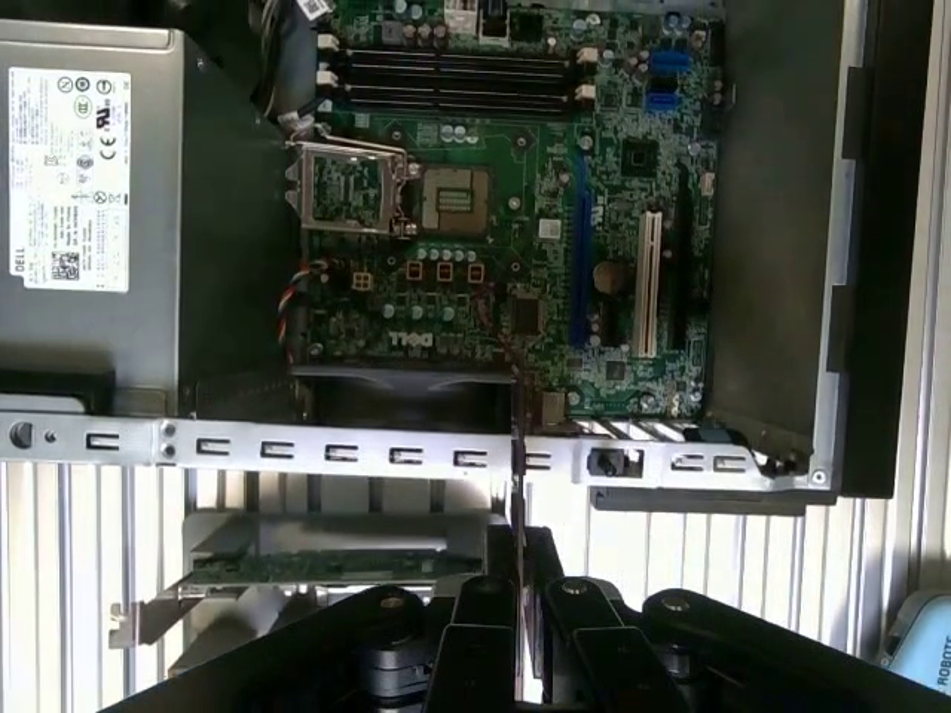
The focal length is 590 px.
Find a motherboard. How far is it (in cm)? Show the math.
Location: (507, 174)
Opposite edges: (296, 197), (711, 225)
Span in the image = √((711 - 296)² + (225 - 197)²) = 416 px
Physical span ≈ 24.5 cm
Distance from the camera = focal length · physical span / span in the image = 590 · 24.5 / 416 = 34.7 cm
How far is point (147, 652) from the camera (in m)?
0.378
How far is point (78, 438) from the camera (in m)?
0.199
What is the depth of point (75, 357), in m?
0.212
